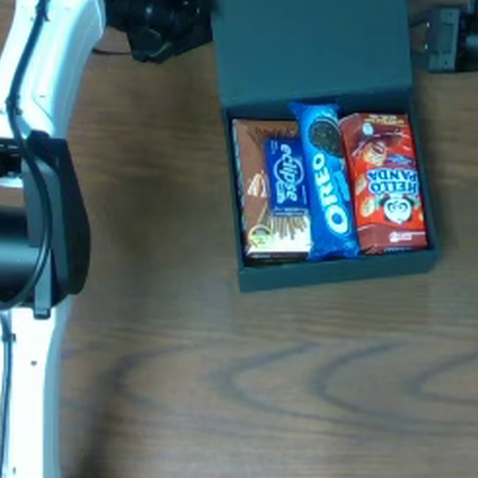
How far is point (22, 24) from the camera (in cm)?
67.0
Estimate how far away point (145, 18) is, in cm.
84.4
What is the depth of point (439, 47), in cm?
88.2
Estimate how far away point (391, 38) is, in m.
0.919
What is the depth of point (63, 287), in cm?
63.0
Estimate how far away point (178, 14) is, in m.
0.866
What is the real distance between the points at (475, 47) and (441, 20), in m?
0.044
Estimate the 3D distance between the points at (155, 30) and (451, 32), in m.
0.294
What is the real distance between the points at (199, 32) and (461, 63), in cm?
25.9
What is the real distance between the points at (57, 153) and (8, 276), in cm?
10.1
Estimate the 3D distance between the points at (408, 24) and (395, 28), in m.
0.016
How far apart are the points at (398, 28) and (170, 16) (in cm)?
23.2
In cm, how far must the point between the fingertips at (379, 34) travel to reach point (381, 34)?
0.5
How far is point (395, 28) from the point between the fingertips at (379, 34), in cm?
2.1
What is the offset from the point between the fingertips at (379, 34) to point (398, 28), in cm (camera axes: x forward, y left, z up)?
-1.7, -1.8, 0.2
